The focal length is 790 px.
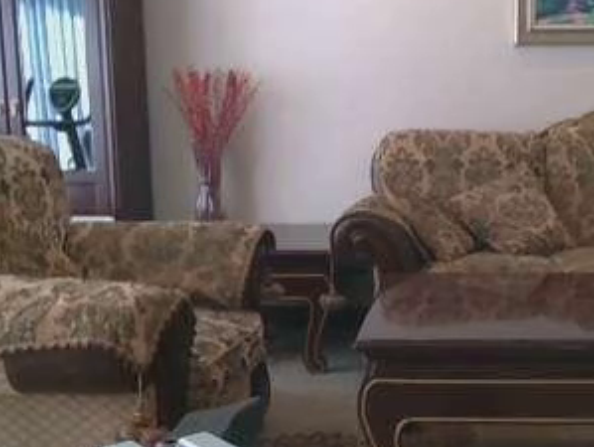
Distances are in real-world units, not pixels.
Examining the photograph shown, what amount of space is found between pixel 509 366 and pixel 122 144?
98.55 inches

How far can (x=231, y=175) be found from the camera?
403.7cm

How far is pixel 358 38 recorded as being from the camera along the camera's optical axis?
12.578 feet

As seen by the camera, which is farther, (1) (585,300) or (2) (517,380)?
(1) (585,300)

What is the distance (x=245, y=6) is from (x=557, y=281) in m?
2.25

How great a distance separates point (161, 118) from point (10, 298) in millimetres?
2539

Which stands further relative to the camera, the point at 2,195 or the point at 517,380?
the point at 2,195

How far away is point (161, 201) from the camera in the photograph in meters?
4.12

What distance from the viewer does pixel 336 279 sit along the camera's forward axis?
3.11m

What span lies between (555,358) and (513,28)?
237.3 centimetres

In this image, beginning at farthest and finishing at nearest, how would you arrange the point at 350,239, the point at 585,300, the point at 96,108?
the point at 96,108
the point at 350,239
the point at 585,300

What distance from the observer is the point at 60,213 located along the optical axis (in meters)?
2.54

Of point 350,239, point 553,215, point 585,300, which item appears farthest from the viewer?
point 553,215

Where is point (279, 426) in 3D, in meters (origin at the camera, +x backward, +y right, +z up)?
(-2.594, -0.051, -0.666)

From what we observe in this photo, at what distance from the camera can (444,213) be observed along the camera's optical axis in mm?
3244

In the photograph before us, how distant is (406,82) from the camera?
12.511 ft

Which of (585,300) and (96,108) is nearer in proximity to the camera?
(585,300)

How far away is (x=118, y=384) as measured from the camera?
5.199 ft

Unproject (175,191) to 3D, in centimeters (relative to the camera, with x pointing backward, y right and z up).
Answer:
(-410.2, -59.7, 16.0)

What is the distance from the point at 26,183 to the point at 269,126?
1703 millimetres

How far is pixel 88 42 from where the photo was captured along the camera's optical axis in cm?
365.7

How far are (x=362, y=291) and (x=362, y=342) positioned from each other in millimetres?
1348

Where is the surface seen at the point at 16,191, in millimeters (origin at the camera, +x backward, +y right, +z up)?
(-2373, -790, 90)
